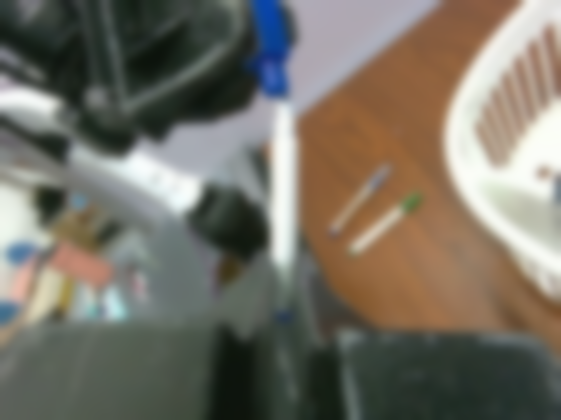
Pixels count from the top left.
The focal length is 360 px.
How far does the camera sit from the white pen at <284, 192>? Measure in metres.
0.121
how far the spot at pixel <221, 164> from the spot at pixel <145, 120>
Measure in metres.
0.656
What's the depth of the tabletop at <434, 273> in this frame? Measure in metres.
0.413
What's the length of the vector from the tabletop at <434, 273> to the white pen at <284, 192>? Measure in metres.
0.354
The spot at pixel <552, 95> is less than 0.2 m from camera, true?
No.
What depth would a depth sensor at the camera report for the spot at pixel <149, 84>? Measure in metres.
0.164
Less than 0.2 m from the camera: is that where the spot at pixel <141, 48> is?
Yes.
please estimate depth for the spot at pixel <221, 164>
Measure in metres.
0.824
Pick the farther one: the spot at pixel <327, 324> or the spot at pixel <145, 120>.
spot at pixel <145, 120>
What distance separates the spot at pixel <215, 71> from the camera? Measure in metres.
0.131
